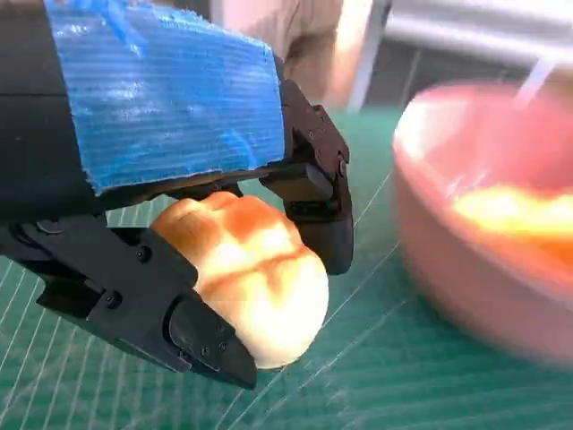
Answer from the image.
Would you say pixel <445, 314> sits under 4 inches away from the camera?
No
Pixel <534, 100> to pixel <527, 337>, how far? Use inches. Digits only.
7.6
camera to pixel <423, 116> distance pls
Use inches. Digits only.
9.6
